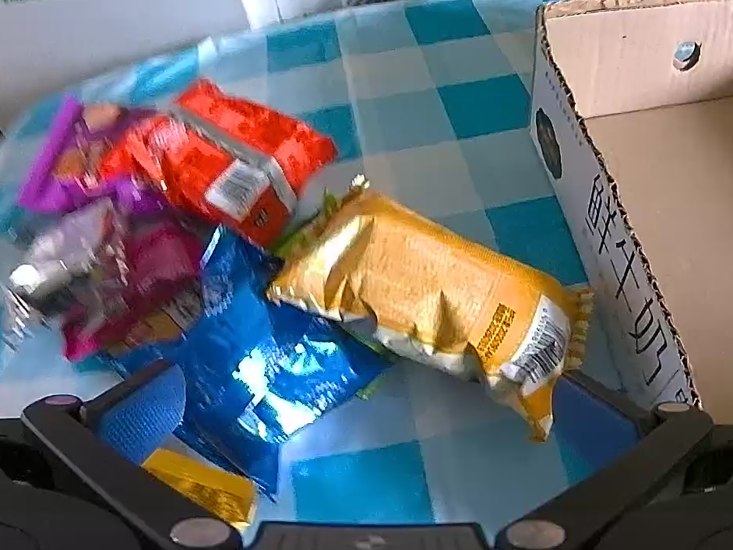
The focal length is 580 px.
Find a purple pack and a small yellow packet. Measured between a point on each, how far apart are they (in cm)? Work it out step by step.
Purple pack: at (60, 184), depth ≈ 29.5 cm
Small yellow packet: at (445, 303), depth ≈ 20.1 cm
Offset across the image ≈ 20.7 cm
Depth offset = 29.5 - 20.1 = 9.4 cm
Straight-line distance = √(offset across the image² + depth offset²) = √(20.7² + 9.4²) = 22.7 cm
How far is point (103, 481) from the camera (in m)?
0.063
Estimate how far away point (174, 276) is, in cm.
25.0
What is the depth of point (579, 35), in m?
0.269
